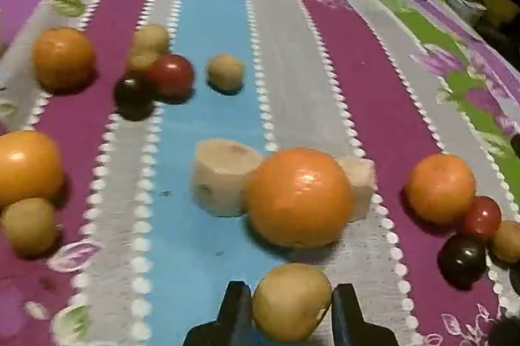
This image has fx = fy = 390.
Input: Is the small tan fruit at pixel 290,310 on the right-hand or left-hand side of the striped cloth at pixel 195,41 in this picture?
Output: right
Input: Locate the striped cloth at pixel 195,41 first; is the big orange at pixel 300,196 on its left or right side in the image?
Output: right
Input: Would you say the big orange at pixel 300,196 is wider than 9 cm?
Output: no
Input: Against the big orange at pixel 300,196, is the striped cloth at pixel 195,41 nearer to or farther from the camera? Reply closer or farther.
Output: farther
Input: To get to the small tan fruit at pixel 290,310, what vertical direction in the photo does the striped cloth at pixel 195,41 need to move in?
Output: down
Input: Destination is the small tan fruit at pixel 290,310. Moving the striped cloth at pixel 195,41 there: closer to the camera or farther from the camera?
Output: closer
